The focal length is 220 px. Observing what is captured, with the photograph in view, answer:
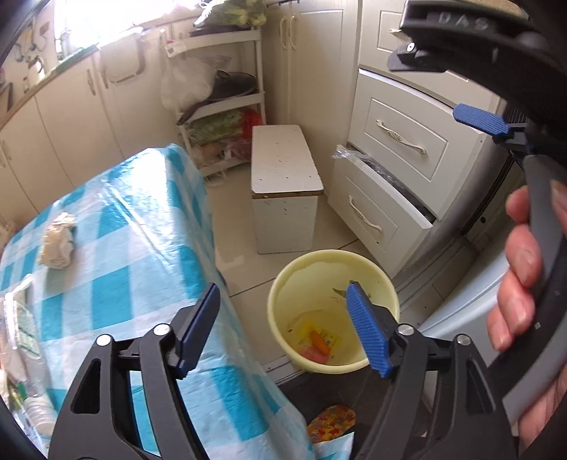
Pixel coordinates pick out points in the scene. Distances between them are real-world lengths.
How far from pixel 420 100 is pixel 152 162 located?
478 mm

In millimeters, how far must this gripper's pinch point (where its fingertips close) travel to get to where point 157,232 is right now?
142

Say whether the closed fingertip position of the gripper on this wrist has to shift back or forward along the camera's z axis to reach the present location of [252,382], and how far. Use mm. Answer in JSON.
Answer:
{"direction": "forward", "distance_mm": 26}

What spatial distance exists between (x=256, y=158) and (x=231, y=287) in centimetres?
37.7

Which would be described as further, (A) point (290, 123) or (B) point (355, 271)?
(A) point (290, 123)

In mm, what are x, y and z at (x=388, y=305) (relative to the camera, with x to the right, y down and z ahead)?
(184, 131, 331)

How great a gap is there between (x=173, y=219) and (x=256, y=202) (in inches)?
12.91

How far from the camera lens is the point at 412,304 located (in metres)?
0.57

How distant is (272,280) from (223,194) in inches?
16.90

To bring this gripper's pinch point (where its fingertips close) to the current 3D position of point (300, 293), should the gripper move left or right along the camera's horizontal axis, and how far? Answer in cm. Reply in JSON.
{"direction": "right", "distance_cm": 3.9}

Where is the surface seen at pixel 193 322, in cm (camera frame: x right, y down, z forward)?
(-3.5, 3.7, 7.7)

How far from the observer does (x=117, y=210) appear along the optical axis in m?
0.22

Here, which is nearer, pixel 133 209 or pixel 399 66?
pixel 399 66

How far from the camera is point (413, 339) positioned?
0.06 metres

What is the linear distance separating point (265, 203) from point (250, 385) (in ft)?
1.43

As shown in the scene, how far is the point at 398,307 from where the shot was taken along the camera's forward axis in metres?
0.30

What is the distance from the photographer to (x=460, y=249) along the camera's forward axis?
68.6cm

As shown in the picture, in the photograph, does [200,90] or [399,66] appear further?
[200,90]

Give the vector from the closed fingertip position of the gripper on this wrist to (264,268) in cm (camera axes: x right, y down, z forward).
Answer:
(-5.3, 8.2, 52.7)

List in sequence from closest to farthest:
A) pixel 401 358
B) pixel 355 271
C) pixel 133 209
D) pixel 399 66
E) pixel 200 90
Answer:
pixel 401 358 < pixel 399 66 < pixel 133 209 < pixel 355 271 < pixel 200 90

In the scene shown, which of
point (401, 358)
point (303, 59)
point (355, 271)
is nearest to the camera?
point (401, 358)

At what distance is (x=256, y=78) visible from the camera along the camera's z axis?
762mm

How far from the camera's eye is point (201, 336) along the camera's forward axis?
0.257ft

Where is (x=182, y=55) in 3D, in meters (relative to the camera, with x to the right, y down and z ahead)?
(-0.341, -0.601, 0.508)

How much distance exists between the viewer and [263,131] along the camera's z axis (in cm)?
67.9

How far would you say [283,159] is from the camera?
574 mm

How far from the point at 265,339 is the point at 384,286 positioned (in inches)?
13.45
